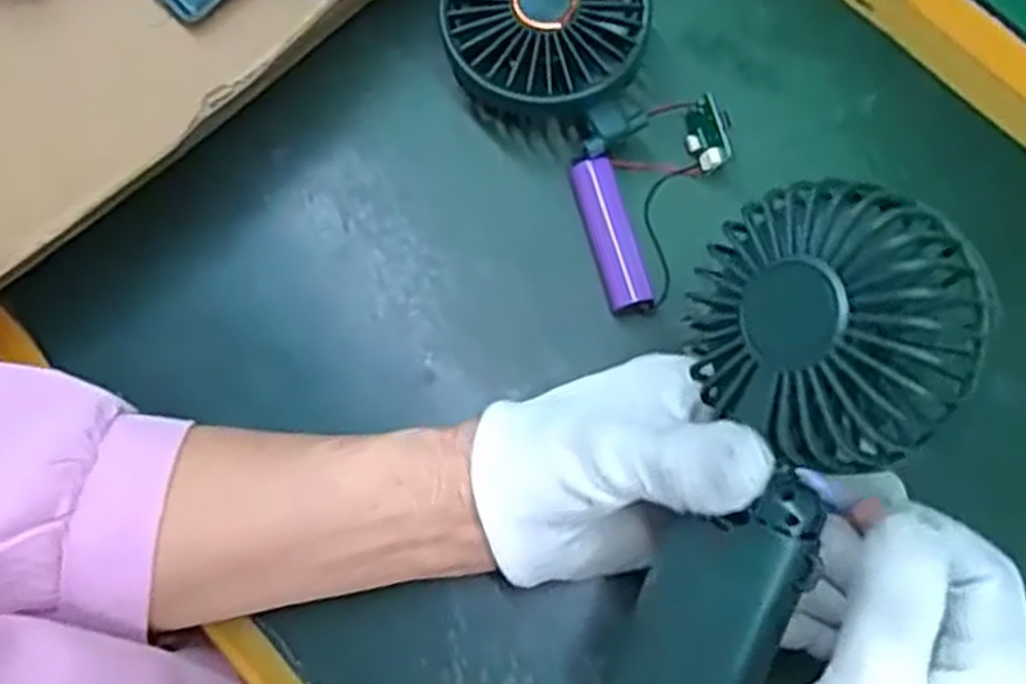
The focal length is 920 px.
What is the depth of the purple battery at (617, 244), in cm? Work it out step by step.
Endpoints: (588, 157), (637, 311)
Actual size ≈ 6.8 cm
Size in the image = √((637 - 588)² + (311 - 157)²) = 162 px
Depth = focal length · actual size / size in the image = 920 · 6.8 / 162 = 38.6 cm
